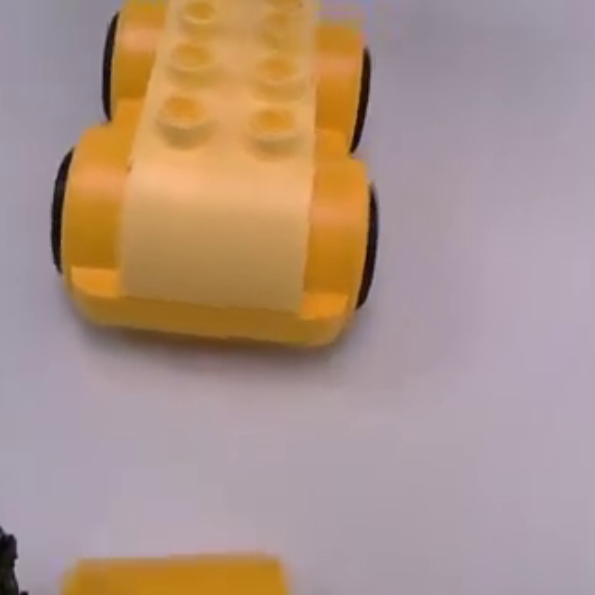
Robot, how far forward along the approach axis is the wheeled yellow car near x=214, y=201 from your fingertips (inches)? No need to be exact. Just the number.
2
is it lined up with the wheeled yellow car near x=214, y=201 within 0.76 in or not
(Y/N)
N
